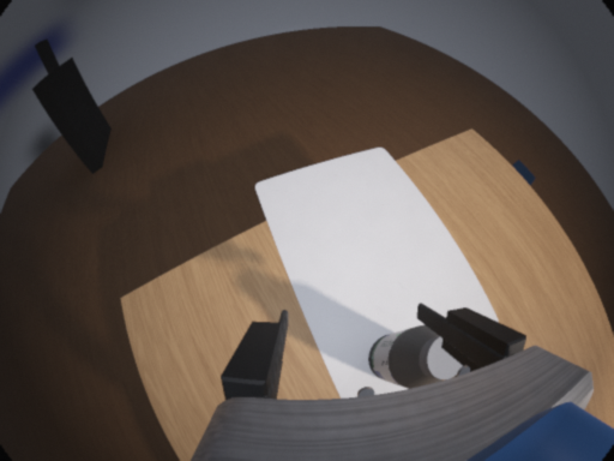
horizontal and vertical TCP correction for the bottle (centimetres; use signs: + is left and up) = [-4.0, -3.1]
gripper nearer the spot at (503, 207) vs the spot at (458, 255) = spot at (458, 255)
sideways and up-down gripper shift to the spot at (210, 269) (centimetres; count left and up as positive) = [15.1, 0.9]
